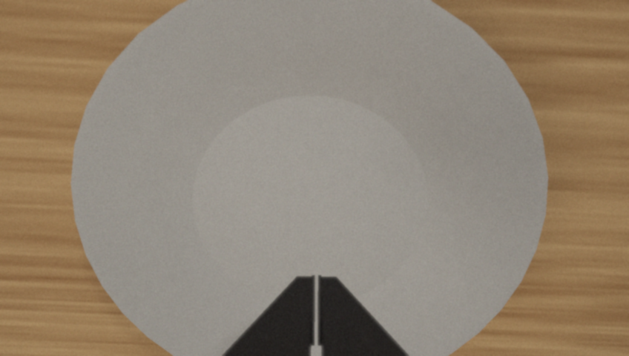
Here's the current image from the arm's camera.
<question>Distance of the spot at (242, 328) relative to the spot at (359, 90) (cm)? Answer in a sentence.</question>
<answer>The segment joining the spot at (359, 90) and the spot at (242, 328) has a length of 11.8cm.</answer>
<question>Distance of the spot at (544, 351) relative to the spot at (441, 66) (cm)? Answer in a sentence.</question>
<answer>The segment joining the spot at (441, 66) and the spot at (544, 351) has a length of 16.5cm.</answer>
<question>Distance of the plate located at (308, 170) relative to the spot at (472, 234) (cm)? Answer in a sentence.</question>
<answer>The segment joining the spot at (472, 234) and the plate located at (308, 170) has a length of 7.1cm.</answer>
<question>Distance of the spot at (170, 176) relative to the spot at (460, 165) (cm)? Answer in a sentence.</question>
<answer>The segment joining the spot at (460, 165) and the spot at (170, 176) has a length of 11.2cm.</answer>
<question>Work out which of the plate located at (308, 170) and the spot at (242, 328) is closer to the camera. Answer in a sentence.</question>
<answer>Measured from the camera, the closer of the plate located at (308, 170) and the spot at (242, 328) is the plate located at (308, 170).</answer>
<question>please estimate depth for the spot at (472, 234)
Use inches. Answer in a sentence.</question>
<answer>The distance between the lens and the spot at (472, 234) is 5.7in.</answer>
